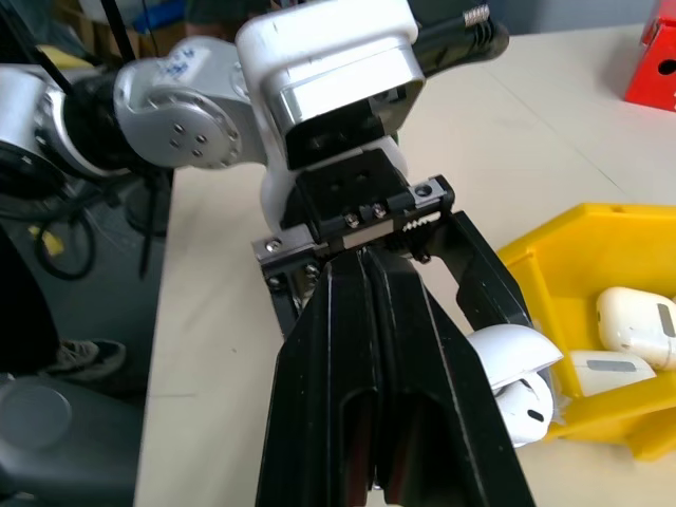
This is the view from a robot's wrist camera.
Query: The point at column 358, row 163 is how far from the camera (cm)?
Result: approx. 14.9 centimetres
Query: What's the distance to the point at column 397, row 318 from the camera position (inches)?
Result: approx. 2.6 inches
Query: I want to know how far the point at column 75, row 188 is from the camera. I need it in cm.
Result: approx. 26.8 centimetres
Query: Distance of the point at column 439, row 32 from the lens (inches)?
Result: approx. 5.4 inches
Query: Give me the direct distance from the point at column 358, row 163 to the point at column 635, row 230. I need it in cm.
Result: approx. 19.5 centimetres
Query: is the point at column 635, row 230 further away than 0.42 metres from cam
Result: no
